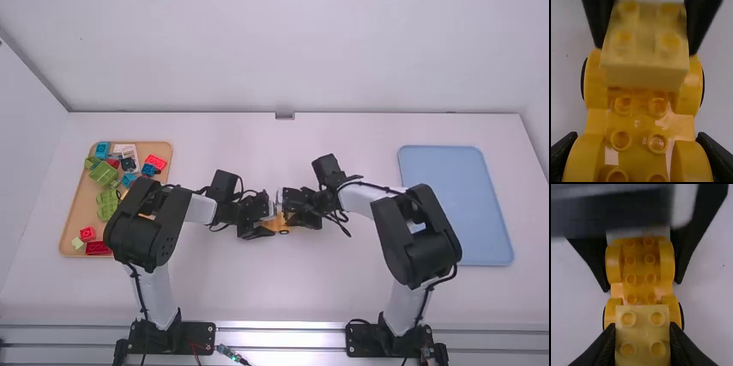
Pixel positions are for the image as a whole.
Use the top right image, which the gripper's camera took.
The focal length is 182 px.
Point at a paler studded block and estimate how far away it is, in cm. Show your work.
Position in the image: (645, 41)
Edge pixels: (641, 89), (653, 1)
Span in the image = √((653 - 641)² + (89 - 1)²) = 89 px
Real span ≈ 3.8 cm
Depth = focal length · real span / span in the image = 182 · 3.8 / 89 = 7.8 cm
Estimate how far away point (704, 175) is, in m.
0.065
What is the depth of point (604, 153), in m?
0.080
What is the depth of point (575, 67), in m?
0.118
